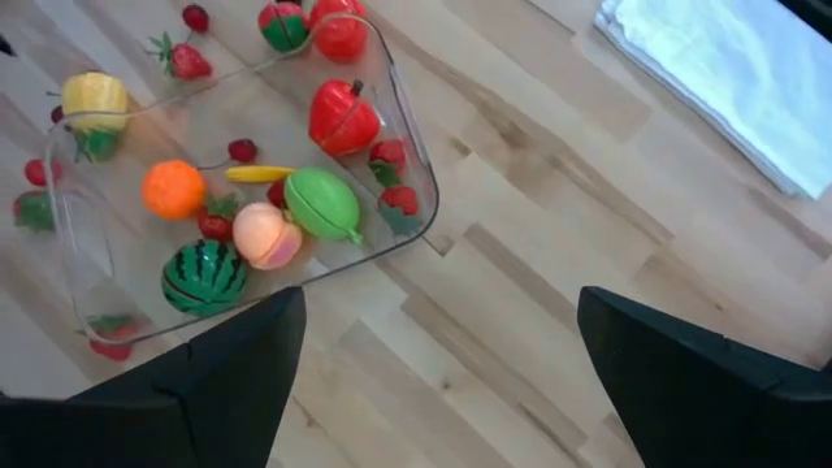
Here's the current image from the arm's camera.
Input: With scissors working down from the picture's top, which of the striped green watermelon or the red tomato at pixel [337, 30] do they reach first?
Output: the red tomato
Input: In a horizontally flipped copy of this image, which side of the red tomato at pixel [337, 30] would the striped green watermelon be on, left or right?
Output: right
Input: If a robot told to pick up whichever of the red tomato at pixel [337, 30] or the striped green watermelon is on the right grabbed the wrong one, which did it grab?
Output: the striped green watermelon
Input: If this photo were flipped top to bottom, which half would the round orange fruit at pixel [174, 189] appear in, left or right?
Output: left
Input: If a wipe transition reveals the image starting from the right edge, is the gripper revealed after or before the round orange fruit at pixel [174, 189]?
Output: before
Input: If this photo were cropped to just its left half, would most of the white folded cloth at pixel [728, 78] survive the crop?
Output: no
